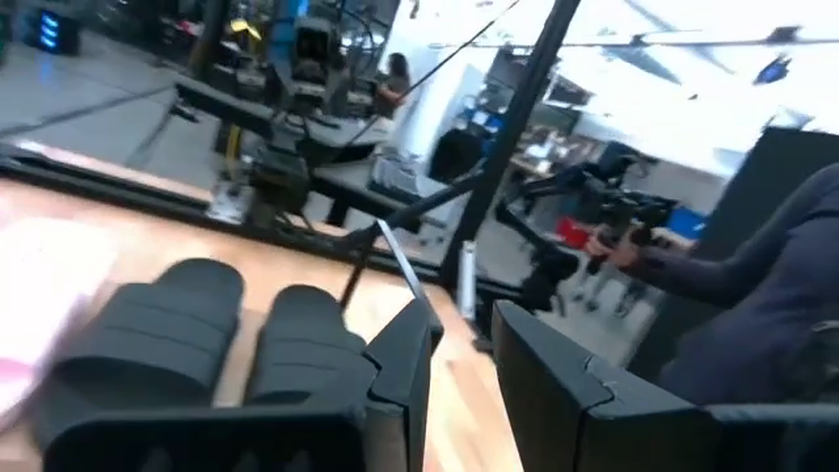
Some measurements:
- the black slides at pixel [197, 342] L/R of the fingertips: Left
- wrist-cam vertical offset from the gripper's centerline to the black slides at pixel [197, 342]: Down 4 in
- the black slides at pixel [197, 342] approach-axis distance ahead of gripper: 6 in
